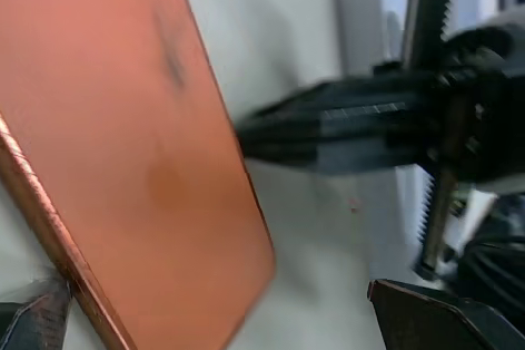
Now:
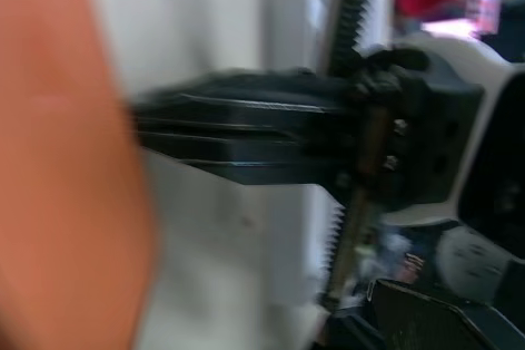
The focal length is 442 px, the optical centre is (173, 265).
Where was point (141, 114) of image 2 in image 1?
[247, 137]
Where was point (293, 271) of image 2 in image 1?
[395, 242]
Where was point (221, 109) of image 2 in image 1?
[310, 124]
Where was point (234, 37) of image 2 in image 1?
[311, 46]
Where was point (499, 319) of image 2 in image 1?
on the gripper
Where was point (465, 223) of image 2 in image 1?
out of view
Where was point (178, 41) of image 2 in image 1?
[265, 67]
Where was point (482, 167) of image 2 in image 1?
out of view
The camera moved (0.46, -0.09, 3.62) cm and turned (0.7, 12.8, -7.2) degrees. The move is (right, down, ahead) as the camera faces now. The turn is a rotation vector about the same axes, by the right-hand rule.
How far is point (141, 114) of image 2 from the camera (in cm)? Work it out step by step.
Same point in image 1: (247, 137)
Lens distortion: small
Corrected for the turn = (247, 137) rotated by (-0.7, -12.8, 7.2) degrees = (163, 149)
Disparity in y = 149 - 114 = 35 px
Pixels from centre = 149 - 265 = -116 px
Depth = (focal length × move down - pixels from centre × move ahead) / disparity = (442 × (-0.09) - (-116) × 3.62) / 35 = (-39.78 - (-419.92)) / 35 = 380.14 / 35 = 10.9 cm
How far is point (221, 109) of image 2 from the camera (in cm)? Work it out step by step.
Same point in image 1: (310, 124)
Lens distortion: small
Corrected for the turn = (310, 124) rotated by (-0.7, -12.8, 7.2) degrees = (222, 148)
Disparity in y = 148 - 109 = 39 px
Pixels from centre = 148 - 265 = -117 px
Depth = (focal length × move down - pixels from centre × move ahead) / disparity = (442 × (-0.09) - (-117) × 3.62) / 39 = (-39.78 - (-423.54)) / 39 = 383.76 / 39 = 9.8 cm
